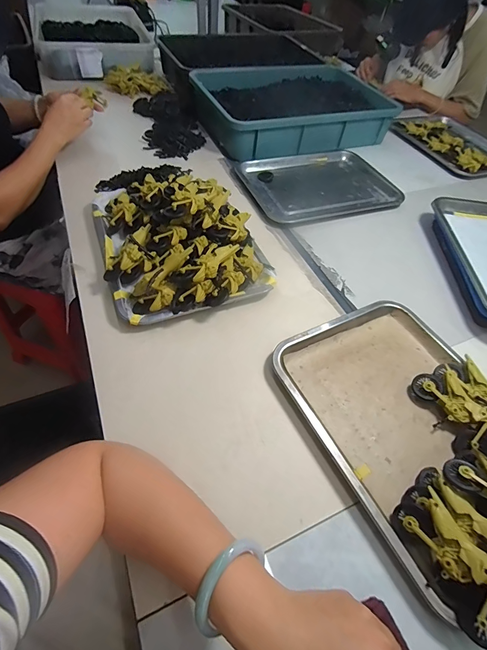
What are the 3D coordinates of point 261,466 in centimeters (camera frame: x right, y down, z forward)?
(2.1, 16.7, 38.3)

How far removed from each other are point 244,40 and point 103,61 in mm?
549

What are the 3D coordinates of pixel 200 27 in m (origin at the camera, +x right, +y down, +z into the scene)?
(-0.179, -1.248, 1.368)

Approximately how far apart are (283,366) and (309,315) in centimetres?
11.3

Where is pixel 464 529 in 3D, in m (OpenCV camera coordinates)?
(0.220, 0.203, 0.324)

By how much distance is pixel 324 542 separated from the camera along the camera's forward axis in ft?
1.121

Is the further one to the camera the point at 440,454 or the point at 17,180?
the point at 17,180

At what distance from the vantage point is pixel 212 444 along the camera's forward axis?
0.398m

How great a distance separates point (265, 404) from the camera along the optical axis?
43.4 cm

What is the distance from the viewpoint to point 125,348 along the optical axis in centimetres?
46.4

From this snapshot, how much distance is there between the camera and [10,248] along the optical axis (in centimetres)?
80.8

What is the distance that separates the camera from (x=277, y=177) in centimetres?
79.9

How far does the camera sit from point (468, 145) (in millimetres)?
960

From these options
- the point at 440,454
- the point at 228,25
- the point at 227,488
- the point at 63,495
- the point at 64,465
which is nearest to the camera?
the point at 63,495

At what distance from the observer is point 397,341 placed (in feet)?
1.683

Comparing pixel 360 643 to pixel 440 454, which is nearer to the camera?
pixel 360 643

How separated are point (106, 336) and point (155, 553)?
0.298 m

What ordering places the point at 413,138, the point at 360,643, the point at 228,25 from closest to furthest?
the point at 360,643 → the point at 413,138 → the point at 228,25

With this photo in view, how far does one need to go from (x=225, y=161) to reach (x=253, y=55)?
2.570ft

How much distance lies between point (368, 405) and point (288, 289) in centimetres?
23.2

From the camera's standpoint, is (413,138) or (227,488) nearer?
(227,488)

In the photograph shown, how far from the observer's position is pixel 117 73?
1029 millimetres

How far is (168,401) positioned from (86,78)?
118.6 centimetres
